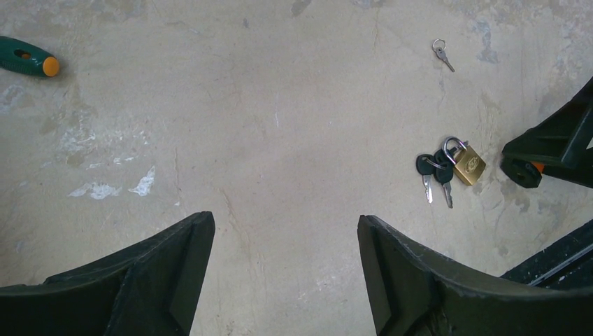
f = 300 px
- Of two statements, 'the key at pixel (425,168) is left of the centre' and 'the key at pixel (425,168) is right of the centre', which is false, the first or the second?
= the first
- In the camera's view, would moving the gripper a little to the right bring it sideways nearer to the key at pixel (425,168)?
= yes
